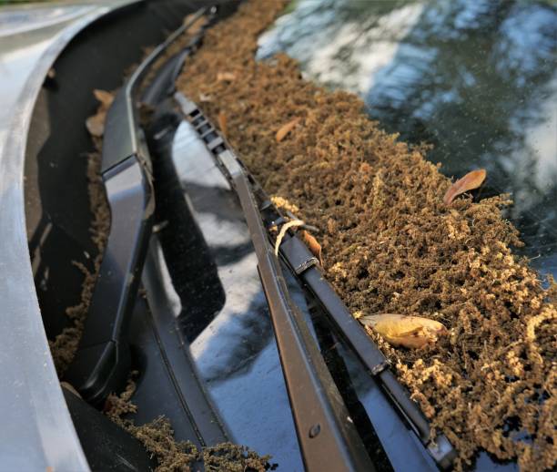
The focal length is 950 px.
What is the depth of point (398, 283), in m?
0.460
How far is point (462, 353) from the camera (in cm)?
42.4
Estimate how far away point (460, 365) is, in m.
0.422
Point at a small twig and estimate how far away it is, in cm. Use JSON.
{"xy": [284, 230], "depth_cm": 48.3}
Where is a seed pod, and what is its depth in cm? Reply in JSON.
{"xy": [404, 329], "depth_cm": 43.7}
